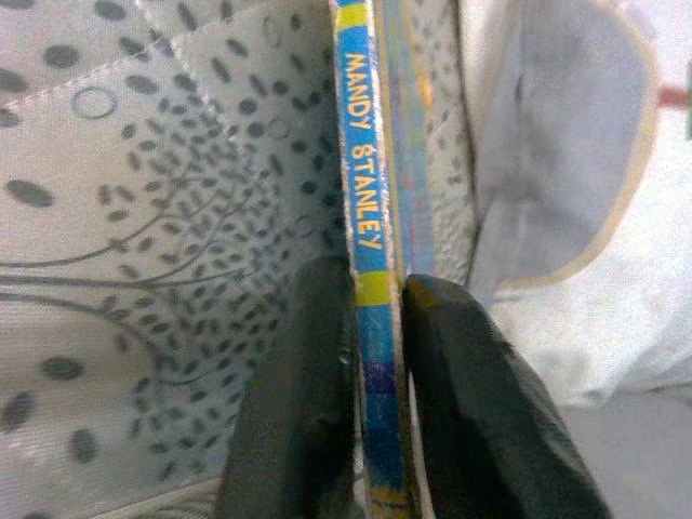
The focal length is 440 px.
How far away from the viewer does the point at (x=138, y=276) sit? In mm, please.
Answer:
roughly 100 mm
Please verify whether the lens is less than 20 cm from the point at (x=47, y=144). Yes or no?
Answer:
yes
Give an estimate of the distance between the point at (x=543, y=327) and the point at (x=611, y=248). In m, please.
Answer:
roughly 0.058 m
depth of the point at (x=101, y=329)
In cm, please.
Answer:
roughly 9.3 cm
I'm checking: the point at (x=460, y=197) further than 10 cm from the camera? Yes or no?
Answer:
yes
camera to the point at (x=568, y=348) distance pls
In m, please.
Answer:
roughly 0.254 m
